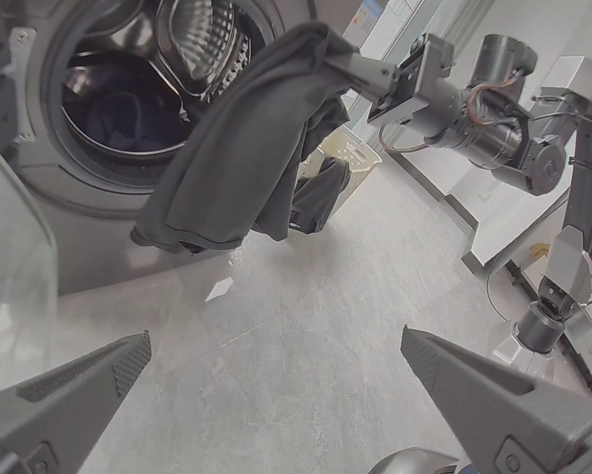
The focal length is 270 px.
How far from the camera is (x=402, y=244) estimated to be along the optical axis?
51.90 inches

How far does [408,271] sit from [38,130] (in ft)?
4.237

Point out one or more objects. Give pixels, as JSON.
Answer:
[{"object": "grey garment", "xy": [239, 137]}]

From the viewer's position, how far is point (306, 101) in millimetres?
207

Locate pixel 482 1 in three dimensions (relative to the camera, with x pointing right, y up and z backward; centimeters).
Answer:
(146.4, 167.8, -131.3)

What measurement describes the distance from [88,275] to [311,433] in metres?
0.554

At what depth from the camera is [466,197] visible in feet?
7.810

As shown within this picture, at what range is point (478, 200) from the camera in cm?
232.1

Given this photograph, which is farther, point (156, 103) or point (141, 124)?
point (156, 103)

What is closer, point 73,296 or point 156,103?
point 73,296

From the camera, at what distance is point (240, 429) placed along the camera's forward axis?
445mm

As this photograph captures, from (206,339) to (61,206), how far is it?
375mm

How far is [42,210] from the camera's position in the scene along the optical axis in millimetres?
278

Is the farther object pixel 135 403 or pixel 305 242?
pixel 305 242

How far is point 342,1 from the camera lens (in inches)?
11.53

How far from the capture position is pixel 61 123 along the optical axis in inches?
8.45

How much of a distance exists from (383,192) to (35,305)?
1.735 m

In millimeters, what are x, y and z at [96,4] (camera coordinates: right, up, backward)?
(-179, 208, -146)
